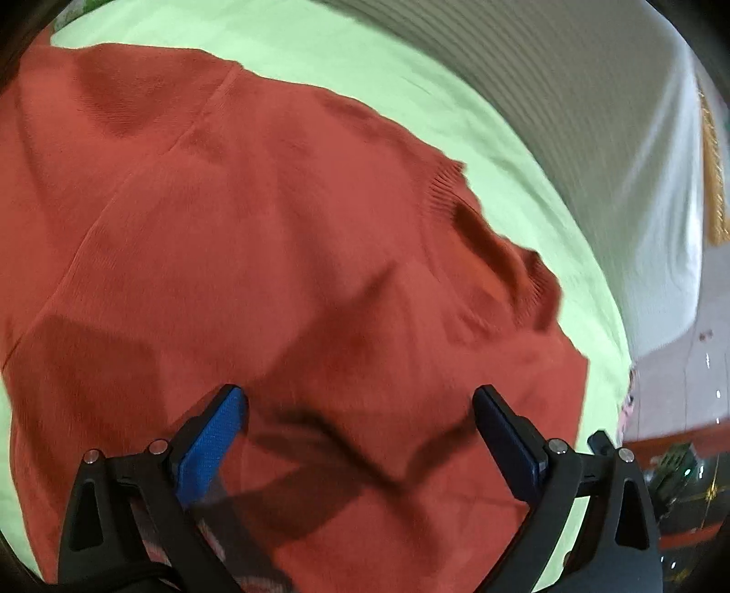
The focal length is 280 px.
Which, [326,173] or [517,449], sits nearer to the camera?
[517,449]

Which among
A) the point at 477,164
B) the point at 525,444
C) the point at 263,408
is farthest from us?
the point at 477,164

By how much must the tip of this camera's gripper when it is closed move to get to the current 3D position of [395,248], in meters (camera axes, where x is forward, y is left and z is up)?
(0.009, -0.017, 0.063)

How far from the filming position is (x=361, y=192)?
138 mm

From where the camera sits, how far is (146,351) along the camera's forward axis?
3.42 inches

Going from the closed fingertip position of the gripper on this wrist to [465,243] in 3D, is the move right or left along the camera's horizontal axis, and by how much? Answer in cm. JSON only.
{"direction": "right", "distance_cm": 7.0}

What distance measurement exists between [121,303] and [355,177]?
130 mm

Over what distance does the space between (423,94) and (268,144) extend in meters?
0.218

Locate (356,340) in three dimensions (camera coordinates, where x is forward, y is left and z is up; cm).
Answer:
(11.8, 0.2, -1.6)

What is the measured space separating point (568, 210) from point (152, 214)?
0.381m

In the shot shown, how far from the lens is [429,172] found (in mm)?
166

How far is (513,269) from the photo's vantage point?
0.177m

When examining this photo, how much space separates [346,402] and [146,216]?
0.397 ft

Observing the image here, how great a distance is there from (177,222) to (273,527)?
141 mm

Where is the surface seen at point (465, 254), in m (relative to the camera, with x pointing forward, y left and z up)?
(0.173, -0.068, 0.032)

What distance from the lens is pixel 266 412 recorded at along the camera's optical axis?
106 mm

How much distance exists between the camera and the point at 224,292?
4.14 inches

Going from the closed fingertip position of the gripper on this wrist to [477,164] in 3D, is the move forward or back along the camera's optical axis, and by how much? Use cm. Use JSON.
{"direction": "forward", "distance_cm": 10.4}

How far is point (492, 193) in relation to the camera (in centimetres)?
23.3

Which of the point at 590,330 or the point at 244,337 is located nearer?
the point at 244,337

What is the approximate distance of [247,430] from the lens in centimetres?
10.1

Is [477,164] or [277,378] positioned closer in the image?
[277,378]

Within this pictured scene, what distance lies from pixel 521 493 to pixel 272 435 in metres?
0.098

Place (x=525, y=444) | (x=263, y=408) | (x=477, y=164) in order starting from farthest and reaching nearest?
(x=477, y=164) > (x=263, y=408) > (x=525, y=444)

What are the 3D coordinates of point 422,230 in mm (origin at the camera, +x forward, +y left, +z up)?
(158, -36, 43)

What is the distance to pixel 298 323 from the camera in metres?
0.116

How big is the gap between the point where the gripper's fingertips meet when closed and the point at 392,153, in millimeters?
133
